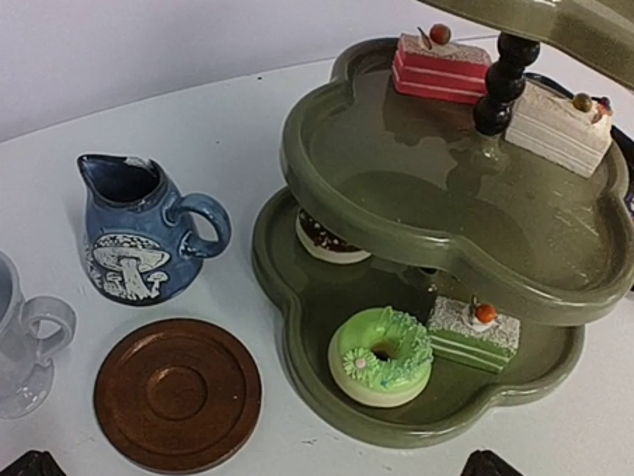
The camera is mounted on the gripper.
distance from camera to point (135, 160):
12.5 in
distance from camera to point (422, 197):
9.5 in
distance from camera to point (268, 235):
14.9 in
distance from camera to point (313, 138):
10.1 in
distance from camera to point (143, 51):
19.7 in
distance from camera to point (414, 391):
11.4 in
